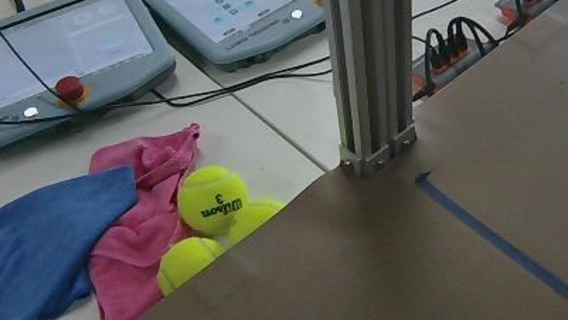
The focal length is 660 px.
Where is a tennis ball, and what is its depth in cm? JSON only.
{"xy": [211, 193], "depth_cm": 60.2}
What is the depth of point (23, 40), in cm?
79.3
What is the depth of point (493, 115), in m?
0.586
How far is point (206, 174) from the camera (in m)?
0.616
